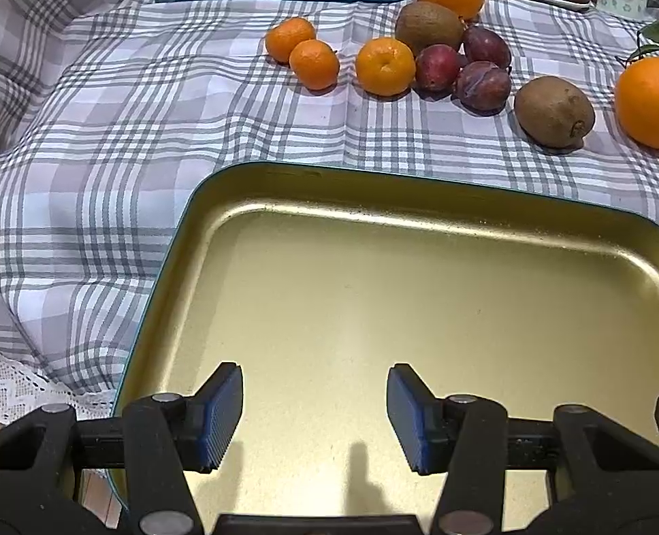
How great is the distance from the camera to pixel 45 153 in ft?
1.098

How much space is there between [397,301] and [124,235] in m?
0.183

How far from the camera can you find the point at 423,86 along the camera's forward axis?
0.359 metres

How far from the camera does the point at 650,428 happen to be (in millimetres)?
233

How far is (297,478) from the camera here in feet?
0.719

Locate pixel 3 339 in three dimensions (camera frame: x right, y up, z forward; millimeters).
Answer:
(-312, -71, 411)

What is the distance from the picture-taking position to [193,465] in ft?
0.321

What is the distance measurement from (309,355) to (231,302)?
0.052m

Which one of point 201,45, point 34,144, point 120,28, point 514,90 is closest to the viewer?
point 34,144

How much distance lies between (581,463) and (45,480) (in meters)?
0.086

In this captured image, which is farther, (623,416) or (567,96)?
(567,96)

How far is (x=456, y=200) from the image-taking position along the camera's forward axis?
11.75 inches

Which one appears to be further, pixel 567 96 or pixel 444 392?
pixel 567 96

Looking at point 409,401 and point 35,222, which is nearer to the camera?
point 409,401

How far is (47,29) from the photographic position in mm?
419

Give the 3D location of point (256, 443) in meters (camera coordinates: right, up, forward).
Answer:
(-0.034, -0.083, 0.228)

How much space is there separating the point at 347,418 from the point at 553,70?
13.51 inches

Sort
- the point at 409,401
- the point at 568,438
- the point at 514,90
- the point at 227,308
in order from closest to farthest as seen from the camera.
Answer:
the point at 568,438, the point at 409,401, the point at 227,308, the point at 514,90

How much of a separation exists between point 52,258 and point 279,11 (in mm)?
326

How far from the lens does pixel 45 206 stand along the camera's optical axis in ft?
1.057

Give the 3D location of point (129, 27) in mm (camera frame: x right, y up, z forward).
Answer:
(-211, 252, 462)

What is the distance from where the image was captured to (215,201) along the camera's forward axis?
295 millimetres

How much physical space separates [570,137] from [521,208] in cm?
7.5
